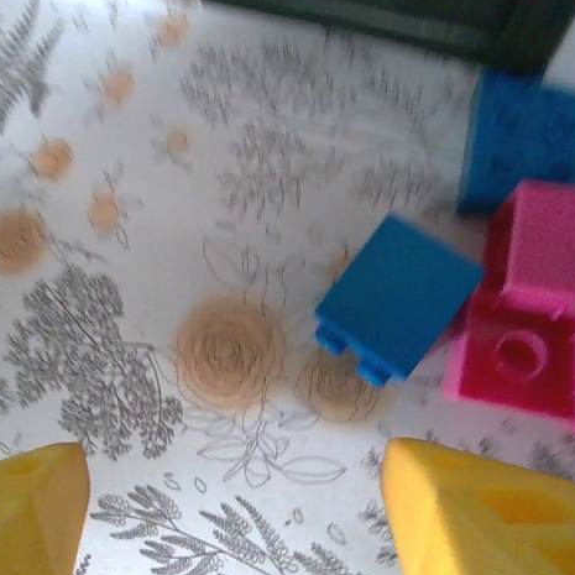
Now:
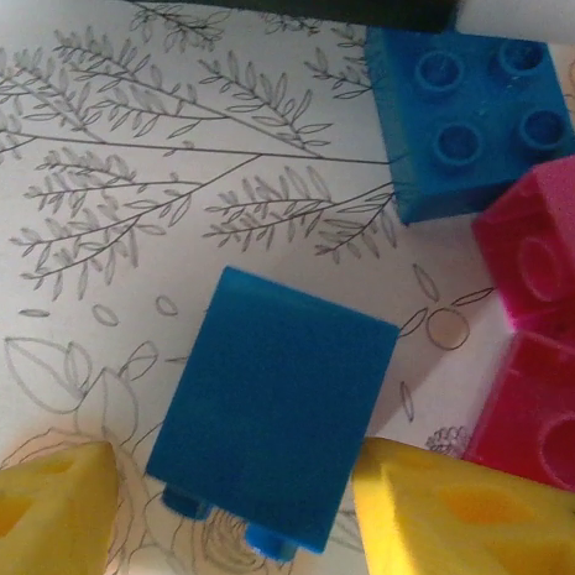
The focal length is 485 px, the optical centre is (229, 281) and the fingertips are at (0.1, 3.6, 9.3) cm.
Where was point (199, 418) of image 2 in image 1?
[356, 290]
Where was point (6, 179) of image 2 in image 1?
[216, 136]
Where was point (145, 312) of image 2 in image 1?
[300, 235]
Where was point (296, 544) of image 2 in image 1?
[393, 373]
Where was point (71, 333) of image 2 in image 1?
[248, 241]
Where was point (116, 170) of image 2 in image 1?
[293, 139]
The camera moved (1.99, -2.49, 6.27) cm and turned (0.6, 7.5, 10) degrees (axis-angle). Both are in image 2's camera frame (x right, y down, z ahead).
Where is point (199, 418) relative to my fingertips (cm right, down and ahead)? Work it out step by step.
Match in image 1: (356, 290)
Lens distortion: small
With the camera's turn undone = (356, 290) rotated by (-0.6, -7.5, -10) degrees = (290, 279)
Disparity in y = 279 - 418 = -139 px
Pixels from centre = 279 - 281 = -2 px
Depth = (focal length * move down - pixels from centre * move ahead) / disparity = (485 * (-2.49) - (-2) * 6.27) / (-139) = (-1207.65 - (-12.54)) / (-139) = -1195.11 / (-139) = 8.6 cm
Right of the camera = (x - centre x) * depth / focal length = (199 - 229) * 8.6 / 485 = -0.5 cm
Down from the camera = (y - centre y) * depth / focal length = (418 - 281) * 8.6 / 485 = 2.4 cm
Offset = (right, down, depth) - fingertips = (-0.5, 2.4, 8.6) - (0.1, 3.6, 9.3) = (-0.6, -1.2, -0.7) cm
Would the fingertips close on that exact spot? maybe
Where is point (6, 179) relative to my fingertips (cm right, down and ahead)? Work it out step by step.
Match in image 1: (216, 136)
Lens distortion: small
With the camera's turn undone = (216, 136) rotated by (-0.6, -7.5, -10) degrees = (127, 149)
Disparity in x = 127 - 6 = 121 px
Pixels from centre = 127 - 229 = -102 px
Depth = (focal length * move right - pixels from centre * move ahead) / disparity = (485 * 1.99 - (-102) * 6.27) / 121 = (965.15 - (-639.54)) / 121 = 1604.69 / 121 = 13.3 cm
Right of the camera = (x - centre x) * depth / focal length = (6 - 229) * 13.3 / 485 = -6.1 cm
Down from the camera = (y - centre y) * depth / focal length = (179 - 281) * 13.3 / 485 = -2.8 cm
Offset = (right, down, depth) - fingertips = (-6.1, -2.8, 13.3) - (0.1, 3.6, 9.3) = (-6.2, -6.4, 4.0) cm
Would the fingertips close on that exact spot? no
